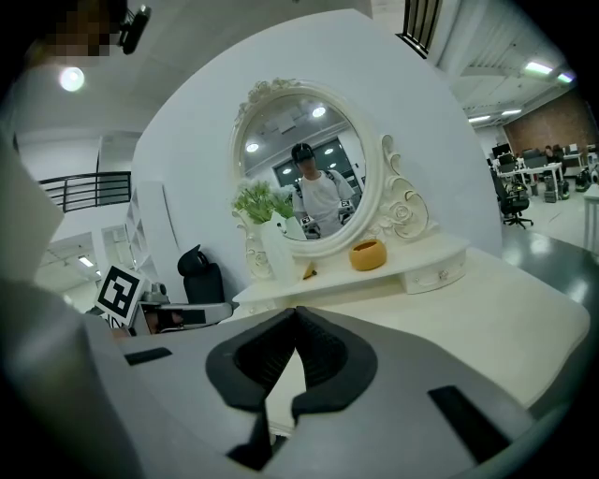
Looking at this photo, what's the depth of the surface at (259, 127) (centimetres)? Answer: About 47.8 centimetres
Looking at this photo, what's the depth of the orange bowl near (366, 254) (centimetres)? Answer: About 32.2 centimetres
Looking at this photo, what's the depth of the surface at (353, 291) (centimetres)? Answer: About 41.7 centimetres
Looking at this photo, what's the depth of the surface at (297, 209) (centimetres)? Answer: About 54.4 centimetres
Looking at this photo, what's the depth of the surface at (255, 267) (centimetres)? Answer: About 55.3 centimetres
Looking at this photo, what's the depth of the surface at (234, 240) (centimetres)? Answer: About 69.3 centimetres
